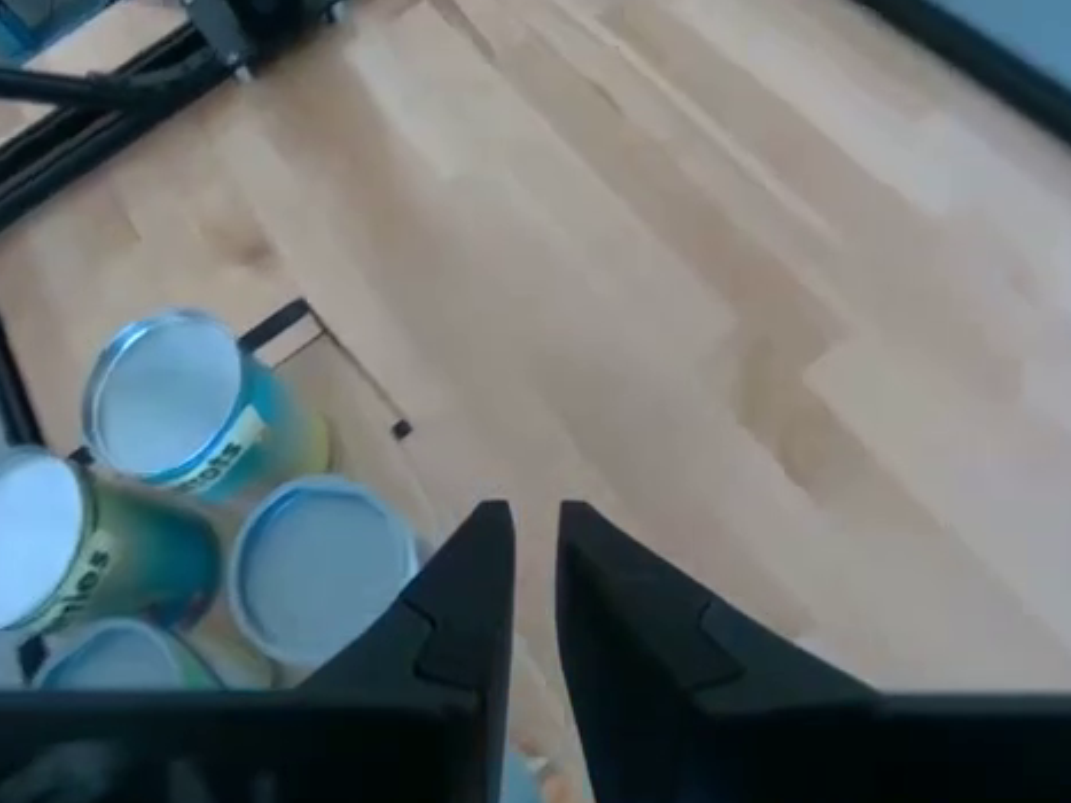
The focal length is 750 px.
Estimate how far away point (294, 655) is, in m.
0.25
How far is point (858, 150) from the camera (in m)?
0.53
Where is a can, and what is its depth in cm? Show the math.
Position in the image: (200, 425)
Edge pixels: (144, 481), (259, 363)
Apparent span = √((259 − 144)² + (481 − 363)²) = 165 px
Actual span ≈ 6.1 cm
Depth = focal length × actual span ÷ apparent span = 750 × 6.1 ÷ 165 = 27.7 cm
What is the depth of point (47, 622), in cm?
26.5
